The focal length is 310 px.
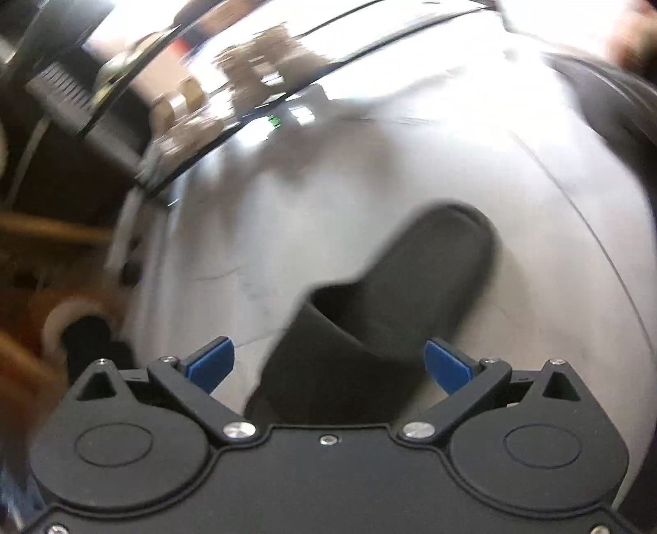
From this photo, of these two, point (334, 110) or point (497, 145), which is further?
point (334, 110)

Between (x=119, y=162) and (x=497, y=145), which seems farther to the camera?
(x=119, y=162)

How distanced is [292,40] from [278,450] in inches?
23.25

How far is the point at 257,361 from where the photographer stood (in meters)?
0.329

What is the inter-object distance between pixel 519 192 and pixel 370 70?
38.9 cm

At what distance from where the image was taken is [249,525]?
0.107 feet

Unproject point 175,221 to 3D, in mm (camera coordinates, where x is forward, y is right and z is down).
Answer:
(556, -310, -101)

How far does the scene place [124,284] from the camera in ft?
1.766

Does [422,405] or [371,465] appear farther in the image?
[422,405]

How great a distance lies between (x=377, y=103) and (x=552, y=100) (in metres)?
0.277

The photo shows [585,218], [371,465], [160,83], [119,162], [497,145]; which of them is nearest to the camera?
[371,465]

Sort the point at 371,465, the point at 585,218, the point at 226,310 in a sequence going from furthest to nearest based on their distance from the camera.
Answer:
the point at 226,310
the point at 585,218
the point at 371,465

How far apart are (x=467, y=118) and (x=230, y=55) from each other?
1.471 ft

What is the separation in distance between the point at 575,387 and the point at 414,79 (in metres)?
0.513

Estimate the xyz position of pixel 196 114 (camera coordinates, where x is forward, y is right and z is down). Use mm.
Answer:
(497, -258, -302)

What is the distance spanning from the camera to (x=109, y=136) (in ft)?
1.730

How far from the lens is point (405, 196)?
336 millimetres

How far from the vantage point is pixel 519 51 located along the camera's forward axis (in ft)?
1.173

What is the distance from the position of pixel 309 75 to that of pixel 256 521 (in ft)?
1.734

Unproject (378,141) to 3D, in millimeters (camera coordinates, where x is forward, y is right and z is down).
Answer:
(395, 67, -179)

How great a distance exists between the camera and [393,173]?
0.358 m

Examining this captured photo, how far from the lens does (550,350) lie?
0.204m

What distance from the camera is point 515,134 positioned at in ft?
0.988
